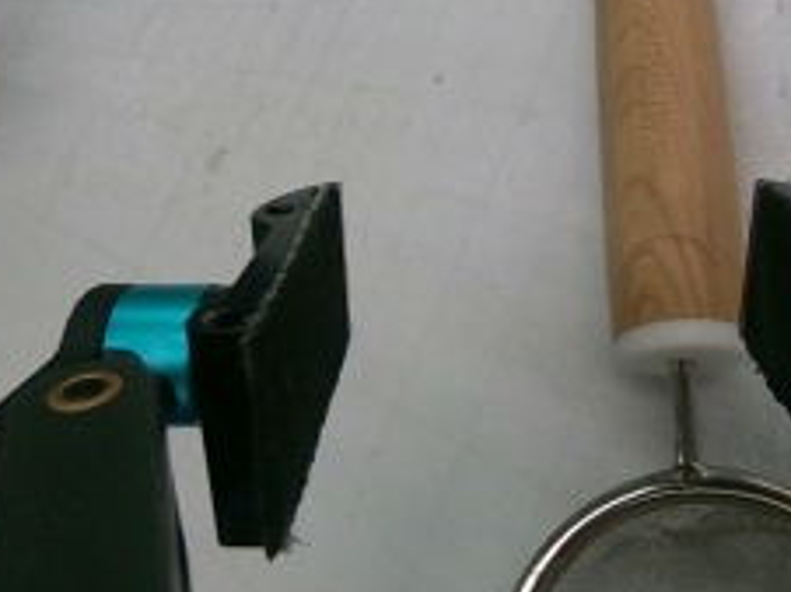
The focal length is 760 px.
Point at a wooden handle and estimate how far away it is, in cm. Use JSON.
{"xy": [663, 106], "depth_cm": 13.1}
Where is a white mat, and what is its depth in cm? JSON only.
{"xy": [257, 19], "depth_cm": 25.5}
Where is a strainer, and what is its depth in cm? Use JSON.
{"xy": [687, 317], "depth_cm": 11.5}
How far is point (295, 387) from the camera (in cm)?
7.8
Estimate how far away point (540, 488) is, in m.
0.14
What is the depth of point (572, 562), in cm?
12.6
